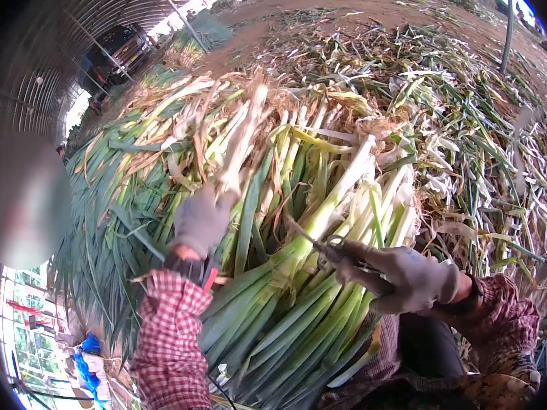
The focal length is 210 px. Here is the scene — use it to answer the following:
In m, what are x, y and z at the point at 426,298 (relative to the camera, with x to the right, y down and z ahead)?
(0.179, 0.110, 0.178)

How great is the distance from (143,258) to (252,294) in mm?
286

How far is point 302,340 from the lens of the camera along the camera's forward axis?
1.064 ft

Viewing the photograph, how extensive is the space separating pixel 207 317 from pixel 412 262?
1.083ft

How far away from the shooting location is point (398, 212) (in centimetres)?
39.3

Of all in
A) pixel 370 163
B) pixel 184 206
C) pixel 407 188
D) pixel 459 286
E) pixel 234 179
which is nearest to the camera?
pixel 459 286

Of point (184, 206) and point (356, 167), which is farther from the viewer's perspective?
point (356, 167)

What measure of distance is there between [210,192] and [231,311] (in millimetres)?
205

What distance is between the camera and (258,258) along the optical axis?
433mm

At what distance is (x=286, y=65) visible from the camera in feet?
4.57

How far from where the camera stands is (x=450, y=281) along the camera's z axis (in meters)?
0.17

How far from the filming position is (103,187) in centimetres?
46.7

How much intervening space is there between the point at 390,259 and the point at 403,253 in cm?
2.1

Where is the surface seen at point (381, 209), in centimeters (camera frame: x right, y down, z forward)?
(21.7, 1.0, 38.2)

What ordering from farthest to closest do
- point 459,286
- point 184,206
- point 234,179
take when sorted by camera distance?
point 234,179 > point 184,206 > point 459,286

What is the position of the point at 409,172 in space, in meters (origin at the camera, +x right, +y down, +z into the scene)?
(0.337, -0.080, 0.438)

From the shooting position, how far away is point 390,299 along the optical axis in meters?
0.21

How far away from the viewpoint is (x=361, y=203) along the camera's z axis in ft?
1.35

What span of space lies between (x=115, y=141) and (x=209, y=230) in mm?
487

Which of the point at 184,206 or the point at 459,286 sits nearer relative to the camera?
the point at 459,286

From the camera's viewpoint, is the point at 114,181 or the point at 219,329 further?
the point at 114,181

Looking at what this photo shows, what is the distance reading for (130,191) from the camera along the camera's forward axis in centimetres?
46.9

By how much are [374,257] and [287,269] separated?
0.526 ft
